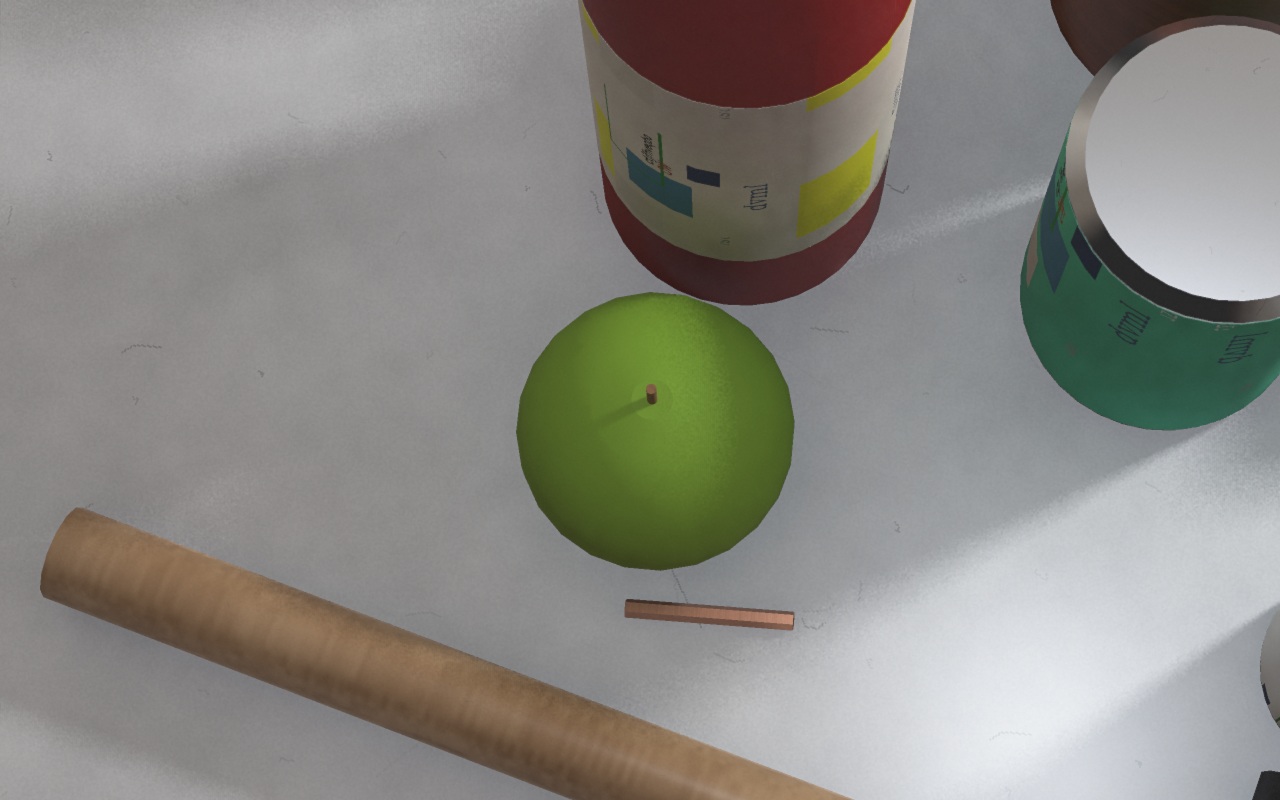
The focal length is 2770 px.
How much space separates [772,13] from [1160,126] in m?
0.123

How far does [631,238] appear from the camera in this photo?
0.727 metres

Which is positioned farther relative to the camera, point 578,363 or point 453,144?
point 453,144

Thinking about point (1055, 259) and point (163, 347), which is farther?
point (163, 347)

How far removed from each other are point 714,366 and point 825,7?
13.8 centimetres

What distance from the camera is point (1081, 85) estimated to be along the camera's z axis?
0.749 m

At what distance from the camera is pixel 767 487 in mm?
679

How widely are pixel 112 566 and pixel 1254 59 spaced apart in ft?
1.002

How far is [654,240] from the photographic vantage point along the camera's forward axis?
2.320 feet

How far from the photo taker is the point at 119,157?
2.469ft

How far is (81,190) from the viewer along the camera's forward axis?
75.0 centimetres

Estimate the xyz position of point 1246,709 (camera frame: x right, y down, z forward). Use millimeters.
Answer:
(155, 79, 706)

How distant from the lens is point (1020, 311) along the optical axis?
2.408 feet

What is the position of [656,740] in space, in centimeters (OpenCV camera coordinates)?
(0.4, 8.4, 68.6)

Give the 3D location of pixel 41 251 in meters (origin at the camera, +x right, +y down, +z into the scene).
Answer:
(-0.161, -0.040, 0.746)

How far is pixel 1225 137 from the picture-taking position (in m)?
0.628

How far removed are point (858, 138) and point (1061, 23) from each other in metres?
0.134

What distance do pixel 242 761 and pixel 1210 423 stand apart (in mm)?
266

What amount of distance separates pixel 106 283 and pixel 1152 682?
295 mm

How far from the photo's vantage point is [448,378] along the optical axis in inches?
28.90
